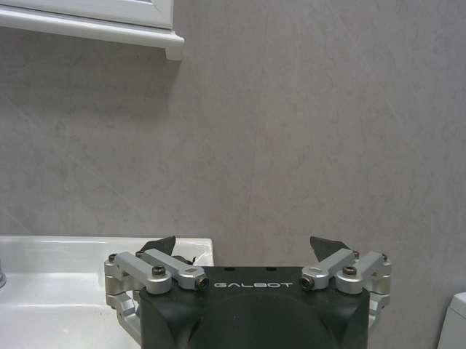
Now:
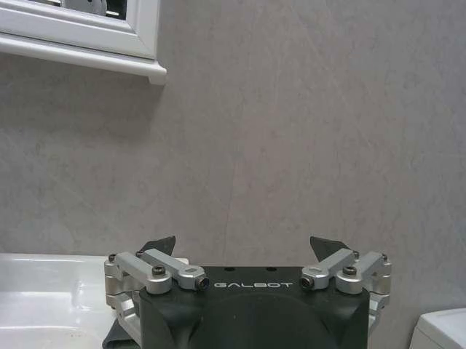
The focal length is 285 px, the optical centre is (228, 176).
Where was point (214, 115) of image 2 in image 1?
[233, 90]
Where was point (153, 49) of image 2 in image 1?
[169, 18]
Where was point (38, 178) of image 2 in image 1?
[60, 160]
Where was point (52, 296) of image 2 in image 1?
[79, 277]
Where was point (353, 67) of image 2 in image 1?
[378, 33]
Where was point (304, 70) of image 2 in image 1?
[326, 39]
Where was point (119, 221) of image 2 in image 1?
[141, 202]
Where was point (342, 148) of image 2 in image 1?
[367, 121]
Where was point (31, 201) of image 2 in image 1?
[54, 184]
